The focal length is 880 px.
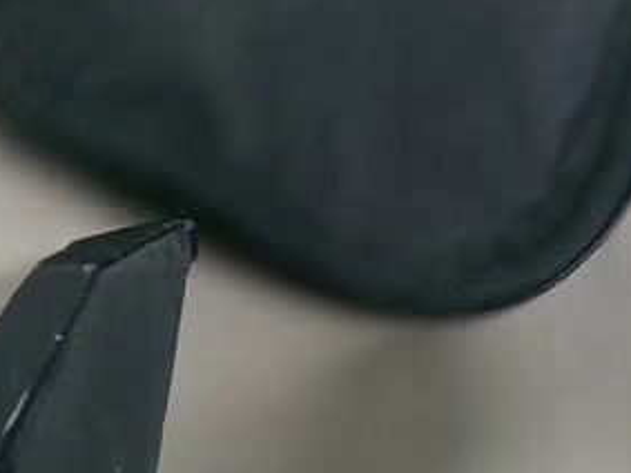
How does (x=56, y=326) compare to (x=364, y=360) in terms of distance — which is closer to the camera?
(x=56, y=326)

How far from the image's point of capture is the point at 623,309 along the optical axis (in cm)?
12.9

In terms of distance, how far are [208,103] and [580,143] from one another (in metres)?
0.061

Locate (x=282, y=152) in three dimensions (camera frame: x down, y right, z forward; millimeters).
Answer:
(-12, -5, 130)

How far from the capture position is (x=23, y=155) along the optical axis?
0.128 metres

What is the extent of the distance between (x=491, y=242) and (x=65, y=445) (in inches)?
3.06

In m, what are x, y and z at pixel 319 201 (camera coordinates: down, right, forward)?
(-0.005, 0.001, 0.128)

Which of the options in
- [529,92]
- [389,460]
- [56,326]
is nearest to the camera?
[56,326]

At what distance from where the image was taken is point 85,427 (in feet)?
0.239

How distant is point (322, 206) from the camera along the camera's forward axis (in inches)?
5.01

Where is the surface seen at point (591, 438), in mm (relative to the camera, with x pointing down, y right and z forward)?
(28, 38, 119)

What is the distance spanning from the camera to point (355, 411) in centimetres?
11.8

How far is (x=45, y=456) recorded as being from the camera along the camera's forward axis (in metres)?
0.067

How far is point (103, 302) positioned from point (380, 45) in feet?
0.261

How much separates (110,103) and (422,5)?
55 mm

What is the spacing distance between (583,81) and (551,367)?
0.053 m

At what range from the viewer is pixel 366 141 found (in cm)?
13.3

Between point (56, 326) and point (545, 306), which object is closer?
point (56, 326)

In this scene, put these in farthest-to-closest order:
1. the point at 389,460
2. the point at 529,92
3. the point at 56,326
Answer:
the point at 529,92
the point at 389,460
the point at 56,326

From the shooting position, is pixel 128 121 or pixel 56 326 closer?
pixel 56 326

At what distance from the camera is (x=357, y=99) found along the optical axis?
13.6 centimetres

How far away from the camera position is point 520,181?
13.7 cm
